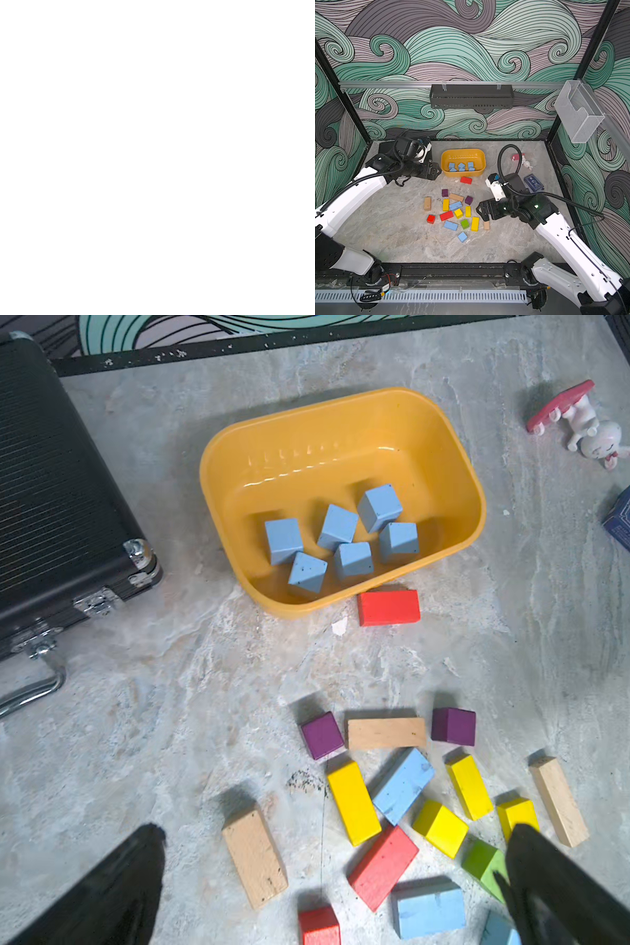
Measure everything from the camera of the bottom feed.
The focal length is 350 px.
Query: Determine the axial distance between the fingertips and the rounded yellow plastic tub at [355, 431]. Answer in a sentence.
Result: The gripper's remaining advance to be level with the rounded yellow plastic tub at [355, 431] is 353 millimeters.
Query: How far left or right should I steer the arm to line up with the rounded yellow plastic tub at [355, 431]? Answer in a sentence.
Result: The side-to-side move that centers the gripper on the rounded yellow plastic tub at [355, 431] is 22 millimeters to the right.
